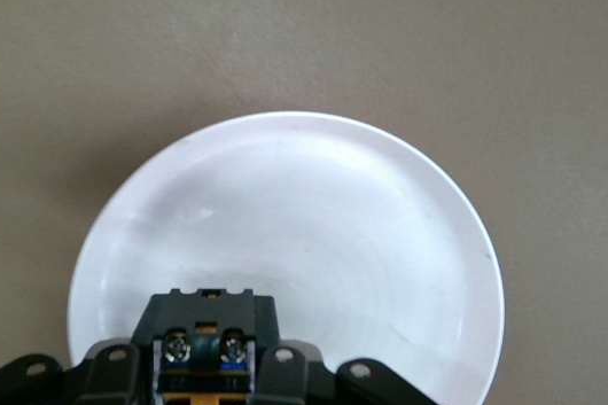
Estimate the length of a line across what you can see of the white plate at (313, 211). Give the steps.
Actual span ≈ 17.0 cm
Edges: (96, 222), (502, 284)
Span in the image = √((502 - 96)² + (284 - 222)²) = 411 px
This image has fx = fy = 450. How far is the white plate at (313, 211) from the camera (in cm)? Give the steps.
Depth = focal length × actual span / span in the image = 450 × 17.0 / 411 = 18.6 cm
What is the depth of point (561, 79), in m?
0.193
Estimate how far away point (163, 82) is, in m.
0.189
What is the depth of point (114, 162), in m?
0.193
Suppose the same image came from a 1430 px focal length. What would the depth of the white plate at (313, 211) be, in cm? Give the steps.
Depth = focal length × actual span / span in the image = 1430 × 17.0 / 411 = 59.1 cm
